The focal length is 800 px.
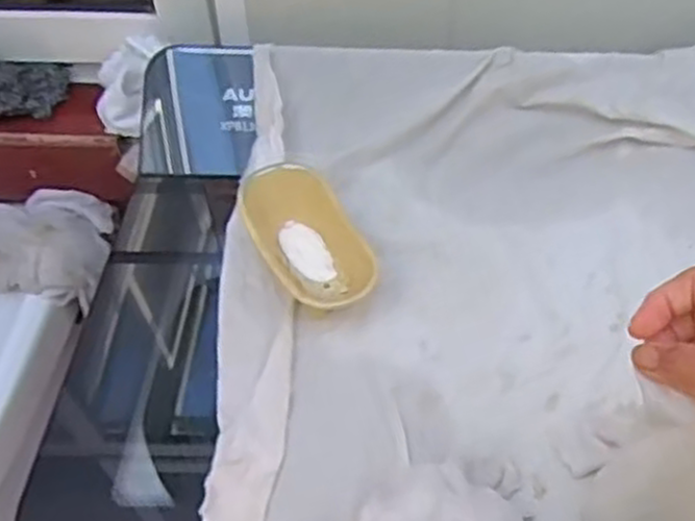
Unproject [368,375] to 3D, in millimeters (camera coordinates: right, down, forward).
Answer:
(16, 86, 597)

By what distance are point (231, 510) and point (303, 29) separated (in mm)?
487

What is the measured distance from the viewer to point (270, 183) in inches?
26.09

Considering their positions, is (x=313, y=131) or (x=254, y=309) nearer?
(x=254, y=309)

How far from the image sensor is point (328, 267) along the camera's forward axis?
65.4 cm

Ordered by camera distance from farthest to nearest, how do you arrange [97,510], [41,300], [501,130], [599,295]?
[41,300]
[501,130]
[599,295]
[97,510]

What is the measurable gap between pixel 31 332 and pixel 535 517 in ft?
1.913

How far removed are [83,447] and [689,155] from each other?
1.894ft

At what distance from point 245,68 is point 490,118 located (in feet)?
0.791

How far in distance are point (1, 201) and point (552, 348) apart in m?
0.686

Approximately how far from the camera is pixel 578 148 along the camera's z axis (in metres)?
0.733

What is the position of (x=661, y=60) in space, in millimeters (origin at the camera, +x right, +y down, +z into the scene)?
(302, -193, 744)

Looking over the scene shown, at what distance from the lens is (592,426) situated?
0.553m

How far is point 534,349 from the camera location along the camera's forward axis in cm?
60.9

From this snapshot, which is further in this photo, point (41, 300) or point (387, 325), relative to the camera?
point (41, 300)

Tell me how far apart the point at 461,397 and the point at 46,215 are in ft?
1.844

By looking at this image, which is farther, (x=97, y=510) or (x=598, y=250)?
(x=598, y=250)

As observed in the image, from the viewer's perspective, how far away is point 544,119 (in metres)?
0.743

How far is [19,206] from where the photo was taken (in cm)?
95.1

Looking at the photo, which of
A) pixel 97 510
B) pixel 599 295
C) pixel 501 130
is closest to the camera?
pixel 97 510

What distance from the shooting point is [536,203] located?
70.3 centimetres

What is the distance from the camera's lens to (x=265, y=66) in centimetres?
76.5

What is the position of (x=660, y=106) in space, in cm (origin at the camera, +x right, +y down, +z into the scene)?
(29.8, -14.7, 73.6)
